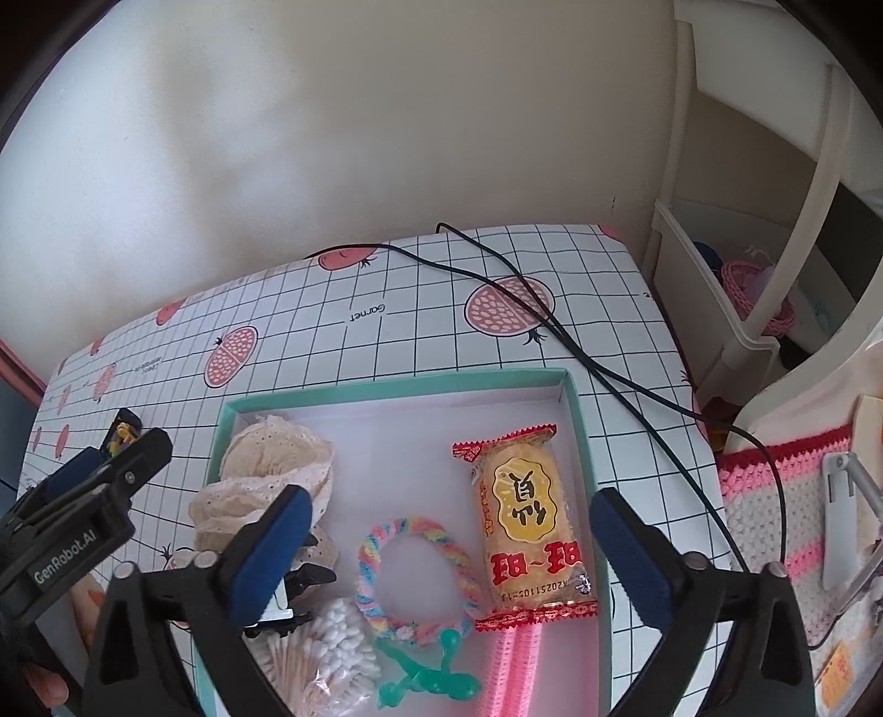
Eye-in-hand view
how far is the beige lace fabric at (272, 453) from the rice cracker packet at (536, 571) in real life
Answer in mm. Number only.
157
